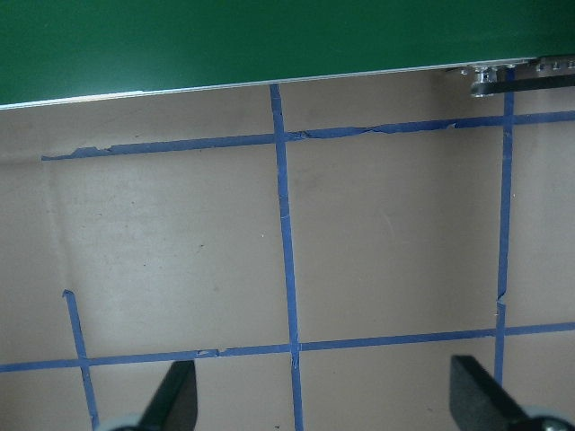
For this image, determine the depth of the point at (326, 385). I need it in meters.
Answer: 0.497
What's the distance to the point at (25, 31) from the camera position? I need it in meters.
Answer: 0.345
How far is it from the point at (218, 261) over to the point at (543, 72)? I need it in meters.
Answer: 0.366
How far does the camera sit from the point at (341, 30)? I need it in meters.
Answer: 0.348
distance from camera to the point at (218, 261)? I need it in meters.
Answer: 0.463
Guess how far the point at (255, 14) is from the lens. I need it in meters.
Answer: 0.346
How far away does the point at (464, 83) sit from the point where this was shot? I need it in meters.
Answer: 0.426
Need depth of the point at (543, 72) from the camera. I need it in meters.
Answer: 0.372
